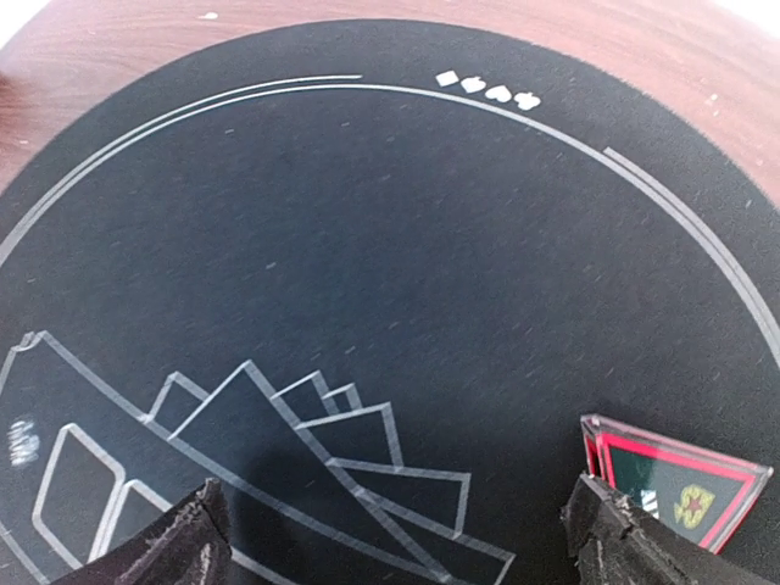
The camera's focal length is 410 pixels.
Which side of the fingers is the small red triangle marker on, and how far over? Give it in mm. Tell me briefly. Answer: 86 millimetres right, more or less.
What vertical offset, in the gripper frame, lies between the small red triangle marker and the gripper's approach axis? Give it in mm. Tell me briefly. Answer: Target offset 1 millimetre down.
